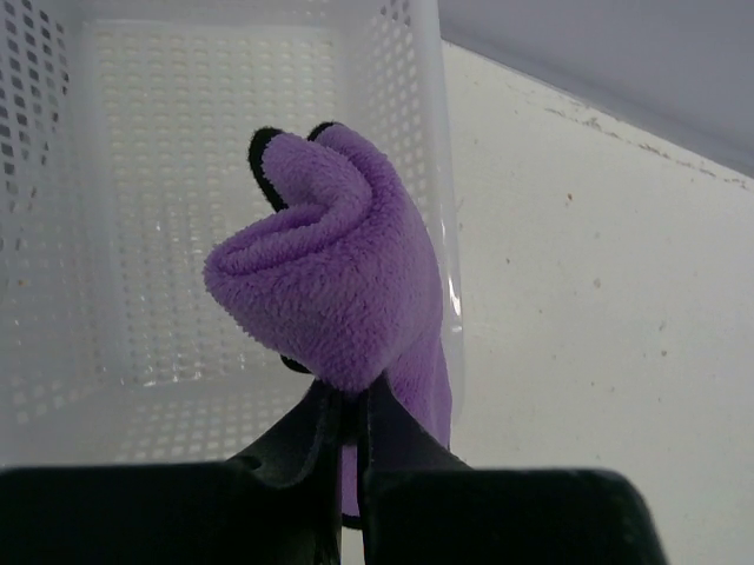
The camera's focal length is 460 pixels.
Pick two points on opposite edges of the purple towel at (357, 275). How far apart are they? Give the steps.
Physical span: about 4.7 cm
Endpoints: (309, 368), (404, 189)
Apparent span = sqrt((404 - 309)^2 + (368 - 189)^2) = 203 px
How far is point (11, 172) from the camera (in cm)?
25.6
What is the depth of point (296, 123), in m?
0.359
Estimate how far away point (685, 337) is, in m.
0.467
